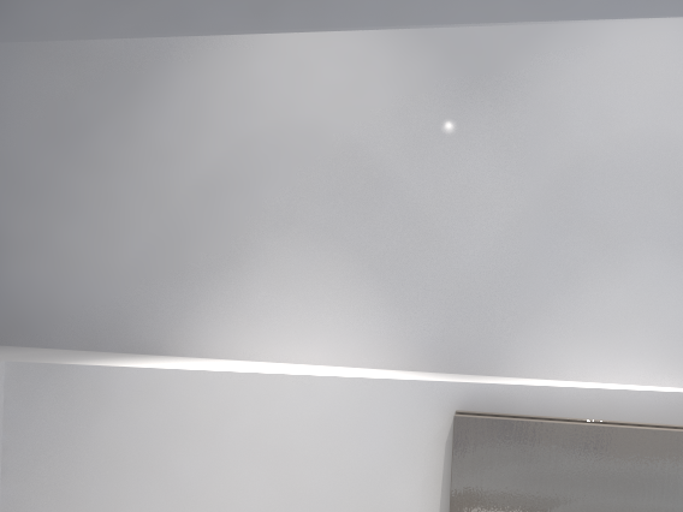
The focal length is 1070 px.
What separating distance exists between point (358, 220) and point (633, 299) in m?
0.80

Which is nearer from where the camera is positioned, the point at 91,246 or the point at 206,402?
the point at 206,402

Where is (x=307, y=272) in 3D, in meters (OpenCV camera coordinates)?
(-0.10, 0.05, 3.08)

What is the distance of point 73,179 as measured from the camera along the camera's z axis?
3184 millimetres

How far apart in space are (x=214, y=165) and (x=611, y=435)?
1.34 metres

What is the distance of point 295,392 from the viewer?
2.90 meters

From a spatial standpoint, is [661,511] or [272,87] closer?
[661,511]

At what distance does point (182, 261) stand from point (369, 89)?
0.74 m

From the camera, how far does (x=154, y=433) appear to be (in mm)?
2927

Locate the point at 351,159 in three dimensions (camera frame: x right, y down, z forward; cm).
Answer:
(3, -28, 304)

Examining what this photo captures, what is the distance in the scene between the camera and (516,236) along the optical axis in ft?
9.76

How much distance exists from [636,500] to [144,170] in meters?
1.65

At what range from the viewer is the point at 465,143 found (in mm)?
2990

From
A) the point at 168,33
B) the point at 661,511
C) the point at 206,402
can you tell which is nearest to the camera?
the point at 661,511

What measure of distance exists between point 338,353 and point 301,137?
631mm

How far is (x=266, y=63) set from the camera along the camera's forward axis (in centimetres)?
308

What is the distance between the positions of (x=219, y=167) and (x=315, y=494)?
97 centimetres

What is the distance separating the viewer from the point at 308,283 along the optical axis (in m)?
3.08

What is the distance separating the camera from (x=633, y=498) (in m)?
2.72

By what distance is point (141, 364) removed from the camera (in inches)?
117

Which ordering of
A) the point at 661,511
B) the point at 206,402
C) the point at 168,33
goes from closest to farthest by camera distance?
the point at 661,511, the point at 206,402, the point at 168,33

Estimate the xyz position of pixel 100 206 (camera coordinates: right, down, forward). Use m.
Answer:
(-0.71, -0.15, 3.17)
